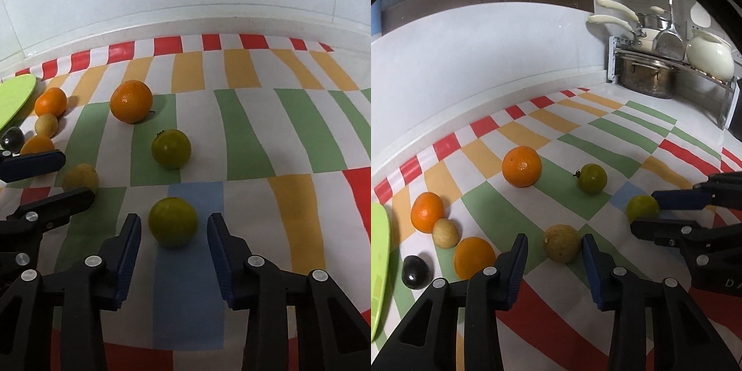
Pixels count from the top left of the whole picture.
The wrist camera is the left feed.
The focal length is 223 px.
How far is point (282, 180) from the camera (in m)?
0.145
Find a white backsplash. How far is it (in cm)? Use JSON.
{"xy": [171, 2], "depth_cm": 27.9}
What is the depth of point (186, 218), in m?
0.117
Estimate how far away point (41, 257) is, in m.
0.127
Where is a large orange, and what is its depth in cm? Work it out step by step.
Location: (132, 101)
Edges: (117, 119), (146, 84)
Apparent size = √((146 - 117)² + (119 - 84)²) = 45 px
Real size ≈ 4.0 cm
Depth = focal length × real size / apparent size = 223 × 4.0 / 45 = 19.8 cm
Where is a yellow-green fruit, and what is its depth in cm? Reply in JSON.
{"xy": [172, 222], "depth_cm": 11.6}
